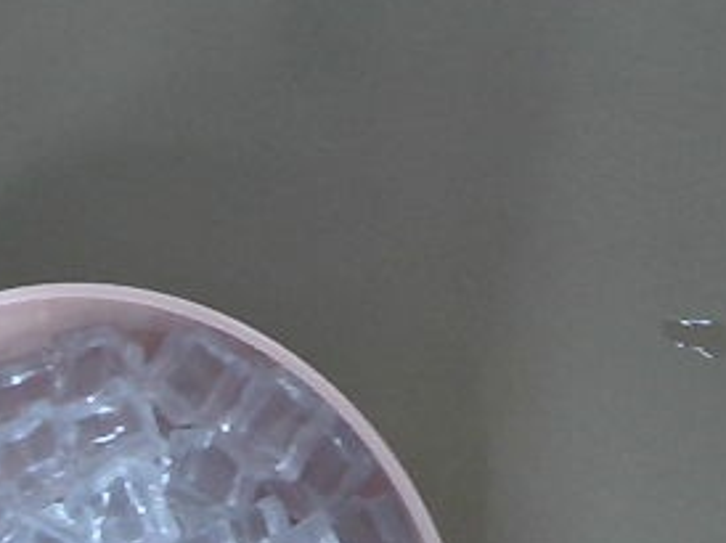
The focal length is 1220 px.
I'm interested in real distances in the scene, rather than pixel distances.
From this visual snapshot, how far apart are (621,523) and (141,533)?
0.495ft

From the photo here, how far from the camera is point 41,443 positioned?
359mm

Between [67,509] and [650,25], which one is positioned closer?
[67,509]

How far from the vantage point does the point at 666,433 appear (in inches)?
15.56

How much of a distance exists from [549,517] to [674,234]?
0.322 feet

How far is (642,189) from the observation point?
39.4cm

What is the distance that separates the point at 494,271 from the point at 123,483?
0.13m

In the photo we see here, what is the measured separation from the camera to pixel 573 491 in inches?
15.72

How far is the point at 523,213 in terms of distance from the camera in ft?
1.31

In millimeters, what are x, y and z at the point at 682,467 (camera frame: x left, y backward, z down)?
(-100, -395, 61)

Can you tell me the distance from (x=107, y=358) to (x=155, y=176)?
7.8 centimetres

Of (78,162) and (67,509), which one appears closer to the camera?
(67,509)

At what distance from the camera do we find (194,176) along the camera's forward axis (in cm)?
41.1

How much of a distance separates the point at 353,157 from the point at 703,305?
12.1 centimetres

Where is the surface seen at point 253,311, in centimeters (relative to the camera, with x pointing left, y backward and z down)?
(3.7, -41.0, 1.3)

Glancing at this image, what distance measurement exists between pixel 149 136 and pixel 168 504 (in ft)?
0.42

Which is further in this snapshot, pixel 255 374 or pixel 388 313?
pixel 388 313

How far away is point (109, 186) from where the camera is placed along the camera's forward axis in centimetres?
41.5

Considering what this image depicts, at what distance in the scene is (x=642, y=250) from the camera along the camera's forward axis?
15.52 inches

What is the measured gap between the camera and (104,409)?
0.36 meters

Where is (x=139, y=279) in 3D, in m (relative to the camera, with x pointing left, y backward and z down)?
(0.076, -0.415, 0.002)
